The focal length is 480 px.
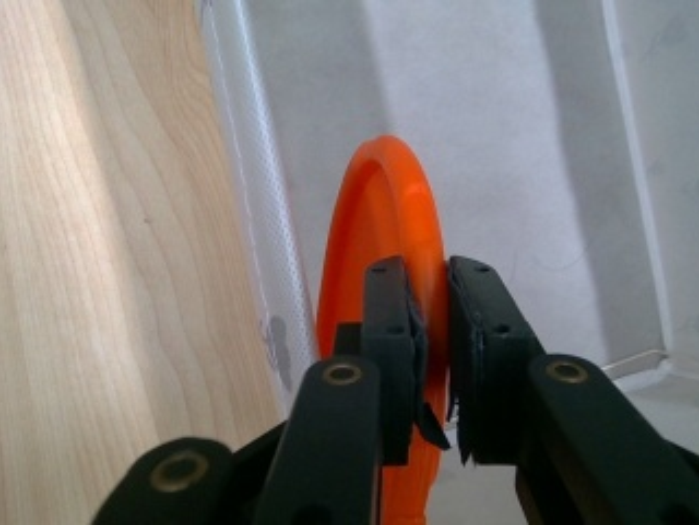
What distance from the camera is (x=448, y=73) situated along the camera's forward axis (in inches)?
12.28

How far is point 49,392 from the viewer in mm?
277

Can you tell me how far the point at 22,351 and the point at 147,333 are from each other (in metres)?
0.06

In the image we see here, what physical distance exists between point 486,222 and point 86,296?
248 millimetres

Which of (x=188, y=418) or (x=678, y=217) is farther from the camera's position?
(x=678, y=217)

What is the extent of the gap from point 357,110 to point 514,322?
0.815 feet

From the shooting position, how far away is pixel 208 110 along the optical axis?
0.29 meters

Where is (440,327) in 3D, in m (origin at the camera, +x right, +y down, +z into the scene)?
(0.019, 0.014, 0.099)

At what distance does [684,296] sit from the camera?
0.31 metres

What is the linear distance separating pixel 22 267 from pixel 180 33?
0.16 metres

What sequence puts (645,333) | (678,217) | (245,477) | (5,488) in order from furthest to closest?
(645,333), (678,217), (5,488), (245,477)

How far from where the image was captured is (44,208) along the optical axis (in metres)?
0.28

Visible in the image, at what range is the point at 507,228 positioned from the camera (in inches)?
12.51

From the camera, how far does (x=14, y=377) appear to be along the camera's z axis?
27.5 centimetres

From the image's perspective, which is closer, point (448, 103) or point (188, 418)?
point (188, 418)

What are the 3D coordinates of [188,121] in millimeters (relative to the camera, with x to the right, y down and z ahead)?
(-95, -84, 290)

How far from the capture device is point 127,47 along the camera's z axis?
0.939 ft
